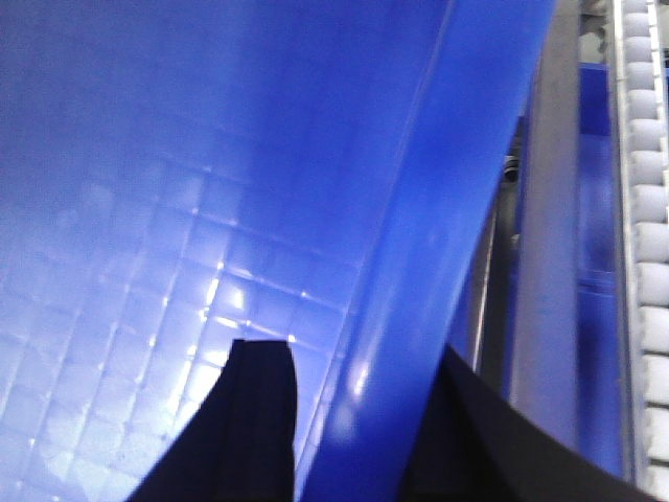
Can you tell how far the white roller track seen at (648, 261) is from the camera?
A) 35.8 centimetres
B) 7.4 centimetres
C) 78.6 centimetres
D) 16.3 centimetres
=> A)
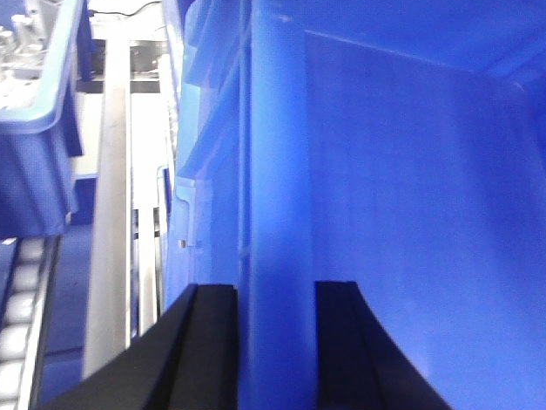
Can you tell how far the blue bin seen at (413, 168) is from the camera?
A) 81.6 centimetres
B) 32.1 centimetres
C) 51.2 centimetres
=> B)
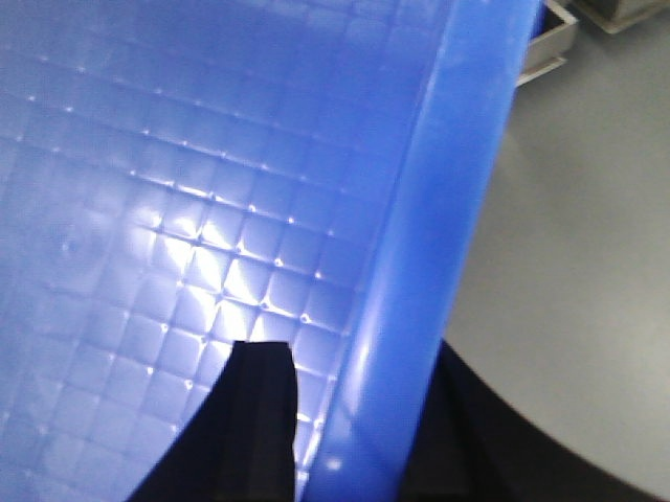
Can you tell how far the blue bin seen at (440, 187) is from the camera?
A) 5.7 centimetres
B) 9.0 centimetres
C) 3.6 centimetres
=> B)
